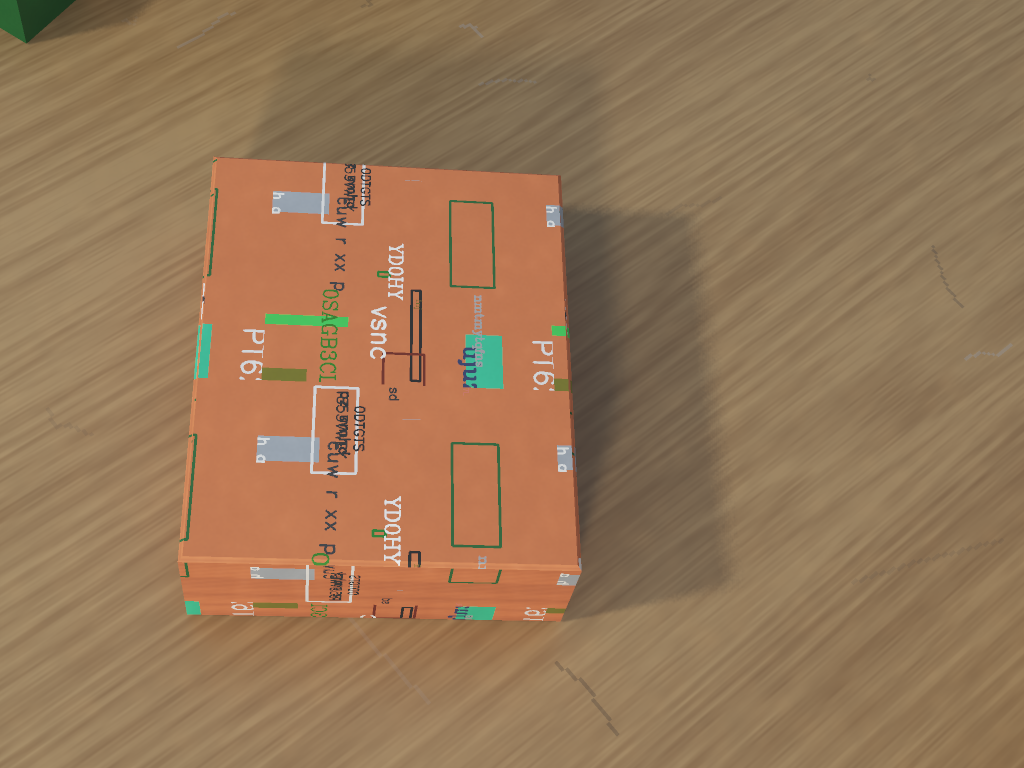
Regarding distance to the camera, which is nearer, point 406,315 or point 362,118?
point 406,315

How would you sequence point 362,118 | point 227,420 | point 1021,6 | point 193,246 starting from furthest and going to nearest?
point 1021,6 > point 362,118 > point 193,246 > point 227,420

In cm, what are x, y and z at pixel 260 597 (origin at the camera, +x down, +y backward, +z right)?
(3.9, -27.4, -4.6)

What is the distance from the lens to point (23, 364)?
0.30 meters

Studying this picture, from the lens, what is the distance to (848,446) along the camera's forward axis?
316mm

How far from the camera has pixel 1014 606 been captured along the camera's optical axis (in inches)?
11.91

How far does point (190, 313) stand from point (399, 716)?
9.5 centimetres

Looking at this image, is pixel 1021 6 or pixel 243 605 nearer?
pixel 243 605

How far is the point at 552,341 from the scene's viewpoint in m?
0.29

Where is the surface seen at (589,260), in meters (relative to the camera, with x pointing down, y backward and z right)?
(-0.027, -0.331, 0.017)

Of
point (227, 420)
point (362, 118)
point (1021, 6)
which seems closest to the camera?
point (227, 420)

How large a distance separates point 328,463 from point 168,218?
83 mm

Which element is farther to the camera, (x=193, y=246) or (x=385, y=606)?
(x=193, y=246)

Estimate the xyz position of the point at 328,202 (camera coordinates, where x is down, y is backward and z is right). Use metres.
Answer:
(-0.036, -0.298, -0.036)

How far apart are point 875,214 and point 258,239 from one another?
14.4cm

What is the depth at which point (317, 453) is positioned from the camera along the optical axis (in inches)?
10.67

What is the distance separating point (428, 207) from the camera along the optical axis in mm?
300

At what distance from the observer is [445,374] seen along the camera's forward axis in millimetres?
282

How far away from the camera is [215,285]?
11.24 inches

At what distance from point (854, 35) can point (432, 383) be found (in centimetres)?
16.2

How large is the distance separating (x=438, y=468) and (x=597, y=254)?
0.08 meters

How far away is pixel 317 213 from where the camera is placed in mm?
296
